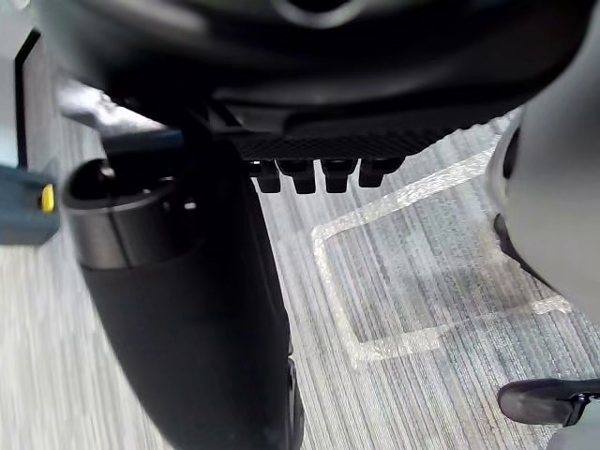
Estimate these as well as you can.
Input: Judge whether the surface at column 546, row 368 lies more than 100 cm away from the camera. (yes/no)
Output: no
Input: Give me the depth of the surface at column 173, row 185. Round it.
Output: 5 cm
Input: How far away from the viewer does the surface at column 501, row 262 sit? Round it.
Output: 50 cm
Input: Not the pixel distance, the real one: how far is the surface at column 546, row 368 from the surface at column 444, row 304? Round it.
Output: 18 cm
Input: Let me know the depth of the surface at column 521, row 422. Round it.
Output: 47 cm
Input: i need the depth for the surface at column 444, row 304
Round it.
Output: 54 cm
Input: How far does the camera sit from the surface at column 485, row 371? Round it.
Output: 50 cm
